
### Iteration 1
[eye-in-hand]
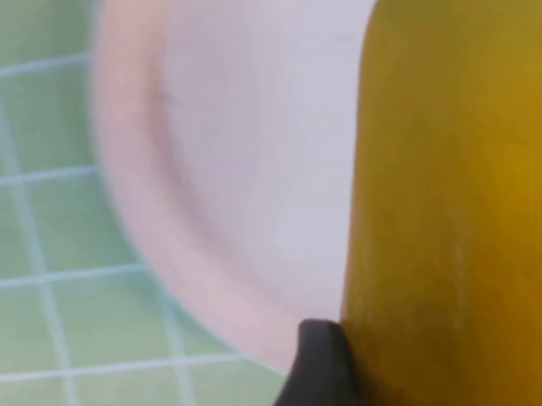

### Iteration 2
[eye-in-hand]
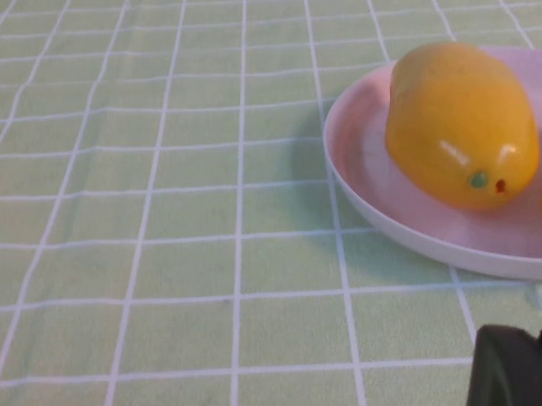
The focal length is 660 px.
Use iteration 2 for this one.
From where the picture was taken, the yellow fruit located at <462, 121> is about 292 millimeters away.
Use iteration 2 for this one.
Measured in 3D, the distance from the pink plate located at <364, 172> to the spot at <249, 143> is 73 millimeters.
